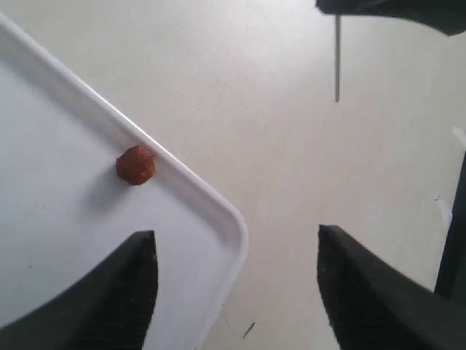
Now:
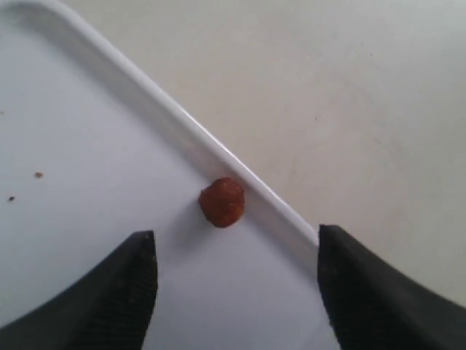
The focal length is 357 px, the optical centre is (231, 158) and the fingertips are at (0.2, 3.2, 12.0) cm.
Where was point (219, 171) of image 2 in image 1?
[130, 142]
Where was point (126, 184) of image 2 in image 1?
[43, 157]
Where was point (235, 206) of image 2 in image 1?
[149, 167]
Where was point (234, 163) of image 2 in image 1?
[143, 136]
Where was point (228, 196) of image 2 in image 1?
[144, 156]
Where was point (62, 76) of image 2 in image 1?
out of view
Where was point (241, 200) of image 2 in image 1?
[152, 162]
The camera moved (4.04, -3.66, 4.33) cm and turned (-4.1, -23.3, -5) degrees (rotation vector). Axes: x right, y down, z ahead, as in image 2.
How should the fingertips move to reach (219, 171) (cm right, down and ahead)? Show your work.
Same point in image 1: (130, 142)
Lens distortion: small
Corrected for the turn = (130, 142) rotated by (4.1, 23.3, 5) degrees = (281, 115)
Shift in x = 281 − 219 = 62 px
Pixels from centre = 281 − 231 = 50 px
Depth = (focal length × move right − pixels from centre × move ahead) ÷ shift = (357 × 4.04 − 50 × 4.33) ÷ 62 = (1442.28 − 216.5) ÷ 62 = 1225.78 ÷ 62 = 19.8 cm
Right of the camera = (x − centre x) × depth ÷ focal length = (219 − 231) × 19.8 ÷ 357 = -0.7 cm
Down from the camera = (y − centre y) × depth ÷ focal length = (171 − 158) × 19.8 ÷ 357 = 0.7 cm
From the fingertips = (right, down, depth) − fingertips = (-0.7, 0.7, 19.8) − (0.2, 3.2, 12.0) = (-0.9, -2.5, 7.8) cm
Between the fingers? no
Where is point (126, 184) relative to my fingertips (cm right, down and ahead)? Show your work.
Same point in image 1: (43, 157)
Lens distortion: small
Corrected for the turn = (43, 157) rotated by (4.1, 23.3, 5) degrees = (204, 124)
Shift in x = 204 − 126 = 78 px
Pixels from centre = 204 − 231 = -27 px
Depth = (focal length × move right − pixels from centre × move ahead) ÷ shift = (357 × 4.04 − (-27) × 4.33) ÷ 78 = (1442.28 − (-116.91)) ÷ 78 = 1559.19 ÷ 78 = 20.0 cm
Right of the camera = (x − centre x) × depth ÷ focal length = (126 − 231) × 20.0 ÷ 357 = -5.9 cm
Down from the camera = (y − centre y) × depth ÷ focal length = (184 − 158) × 20.0 ÷ 357 = 1.5 cm
From the fingertips = (right, down, depth) − fingertips = (-5.9, 1.5, 20.0) − (0.2, 3.2, 12.0) = (-6.1, -1.7, 8.0) cm
Between the fingers? no
